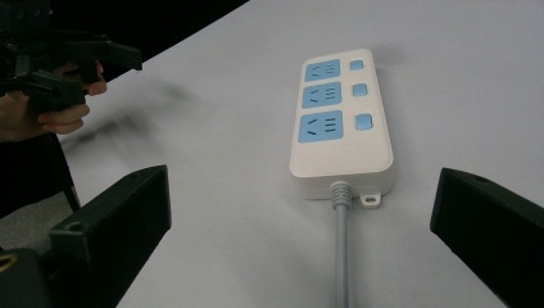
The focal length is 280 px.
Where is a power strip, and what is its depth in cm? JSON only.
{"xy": [340, 150], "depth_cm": 19.7}
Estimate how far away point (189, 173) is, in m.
0.276
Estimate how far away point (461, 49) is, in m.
0.279
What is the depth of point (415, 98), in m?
0.253
